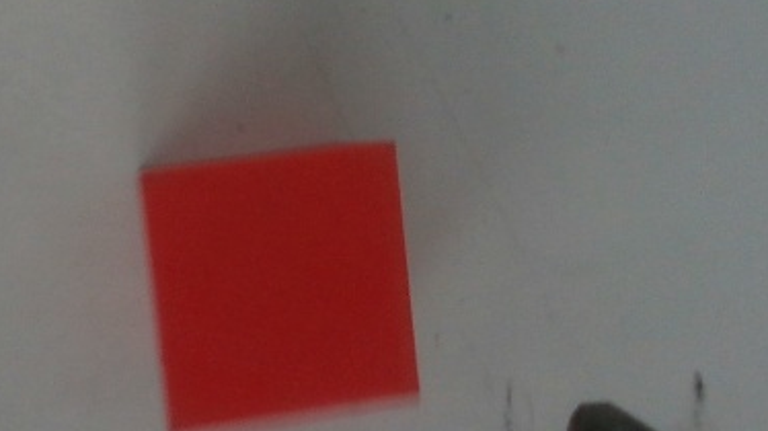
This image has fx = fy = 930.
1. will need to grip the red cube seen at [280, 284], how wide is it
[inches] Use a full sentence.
The red cube seen at [280, 284] is roughly 2.0 inches across.
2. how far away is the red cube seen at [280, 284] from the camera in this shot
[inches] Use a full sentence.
The scene depth at the red cube seen at [280, 284] is 7.0 inches.
